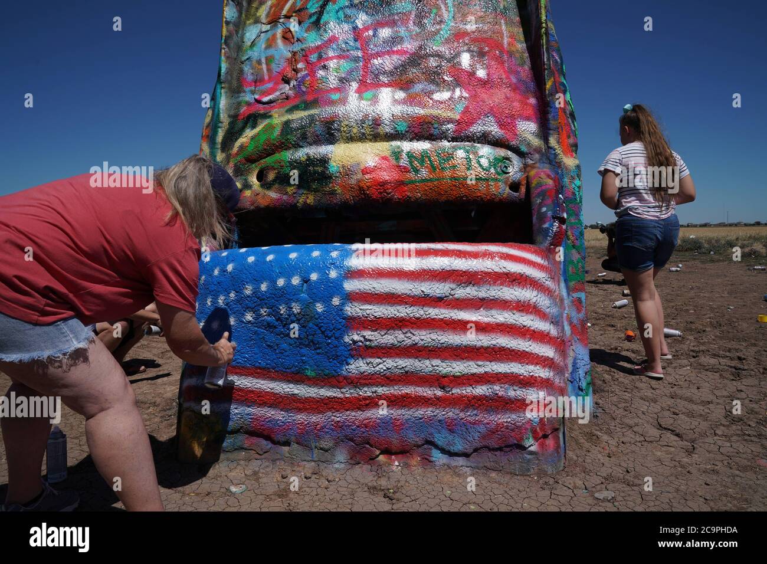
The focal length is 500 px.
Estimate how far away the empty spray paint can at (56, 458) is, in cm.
230.1
